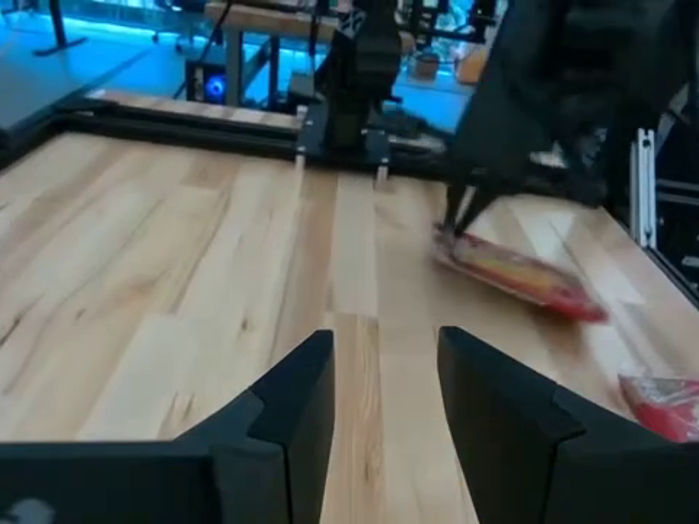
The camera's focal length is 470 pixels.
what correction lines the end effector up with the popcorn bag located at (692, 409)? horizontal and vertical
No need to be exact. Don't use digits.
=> right: twenty-four centimetres; down: sixteen centimetres
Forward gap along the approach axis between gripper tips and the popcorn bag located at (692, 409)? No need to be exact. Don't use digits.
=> nineteen centimetres
